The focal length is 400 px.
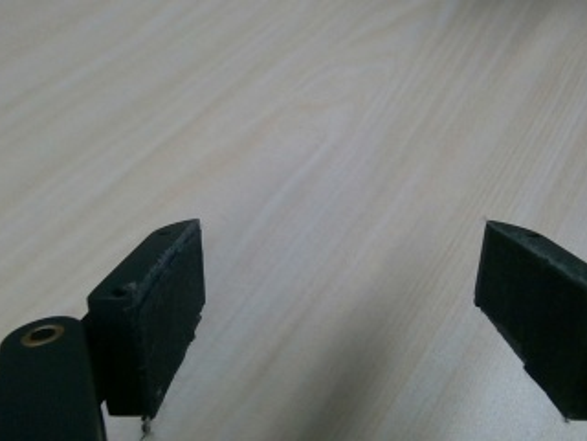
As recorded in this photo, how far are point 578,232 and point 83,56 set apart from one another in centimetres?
25.8

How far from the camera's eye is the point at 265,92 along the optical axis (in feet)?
0.663

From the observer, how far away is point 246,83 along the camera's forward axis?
206 mm

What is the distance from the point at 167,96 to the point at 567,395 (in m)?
0.199

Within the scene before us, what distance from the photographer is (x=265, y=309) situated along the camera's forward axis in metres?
0.147

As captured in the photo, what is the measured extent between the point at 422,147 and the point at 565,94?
8.4 cm

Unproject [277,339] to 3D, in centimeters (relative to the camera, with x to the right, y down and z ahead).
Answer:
(-0.5, 4.2, 14.2)

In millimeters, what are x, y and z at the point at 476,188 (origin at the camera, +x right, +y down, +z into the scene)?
(79, -14, 169)

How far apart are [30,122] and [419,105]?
0.191m

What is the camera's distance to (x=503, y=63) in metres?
0.207

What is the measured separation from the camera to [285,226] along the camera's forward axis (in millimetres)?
163

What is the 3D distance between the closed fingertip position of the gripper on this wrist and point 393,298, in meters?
0.047

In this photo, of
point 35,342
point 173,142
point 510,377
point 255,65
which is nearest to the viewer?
point 35,342

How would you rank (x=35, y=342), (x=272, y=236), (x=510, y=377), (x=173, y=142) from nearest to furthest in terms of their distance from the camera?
(x=35, y=342)
(x=510, y=377)
(x=272, y=236)
(x=173, y=142)

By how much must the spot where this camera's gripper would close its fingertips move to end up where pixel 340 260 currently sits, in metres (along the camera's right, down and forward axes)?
(0.005, 0.008, 0.042)

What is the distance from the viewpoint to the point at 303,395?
13.2 cm

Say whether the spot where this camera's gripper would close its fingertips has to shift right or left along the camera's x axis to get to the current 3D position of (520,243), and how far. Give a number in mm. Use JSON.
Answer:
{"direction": "right", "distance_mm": 35}

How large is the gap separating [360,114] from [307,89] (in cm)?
3.2

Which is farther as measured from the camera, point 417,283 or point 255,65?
point 255,65

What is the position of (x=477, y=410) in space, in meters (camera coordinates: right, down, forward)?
(0.060, 0.062, 0.127)

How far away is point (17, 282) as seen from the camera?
6.15 inches

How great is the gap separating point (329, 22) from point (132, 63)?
0.112 metres

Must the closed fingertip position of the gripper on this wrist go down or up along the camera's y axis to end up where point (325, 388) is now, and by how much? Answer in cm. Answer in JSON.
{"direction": "down", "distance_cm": 4.9}

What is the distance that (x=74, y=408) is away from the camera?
5.1cm

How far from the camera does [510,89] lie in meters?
0.197

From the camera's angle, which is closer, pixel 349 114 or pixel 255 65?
pixel 349 114

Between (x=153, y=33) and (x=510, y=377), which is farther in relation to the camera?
(x=153, y=33)
